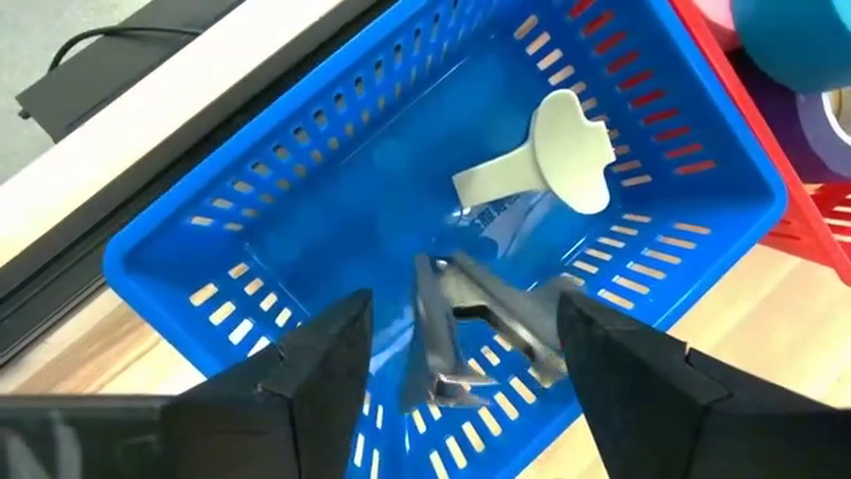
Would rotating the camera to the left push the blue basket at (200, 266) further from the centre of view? no
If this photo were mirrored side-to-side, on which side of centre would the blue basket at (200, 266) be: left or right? right
